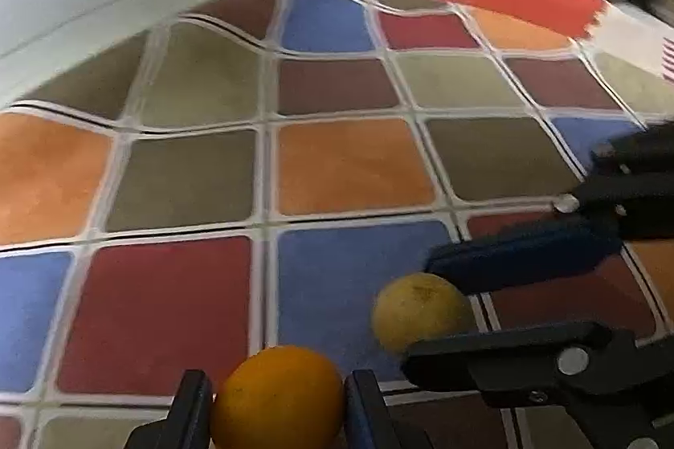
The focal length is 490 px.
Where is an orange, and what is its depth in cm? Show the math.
Pixel: (275, 414)
Edge pixels: (225, 380), (329, 443)
Size in pixels = √((329 - 225)² + (443 - 380)²) = 122 px
Actual size ≈ 2.9 cm
Depth = focal length × actual size / size in pixels = 490 × 2.9 / 122 = 11.6 cm
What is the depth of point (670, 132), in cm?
10.8
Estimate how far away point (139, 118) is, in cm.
24.5
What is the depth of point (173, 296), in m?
0.174
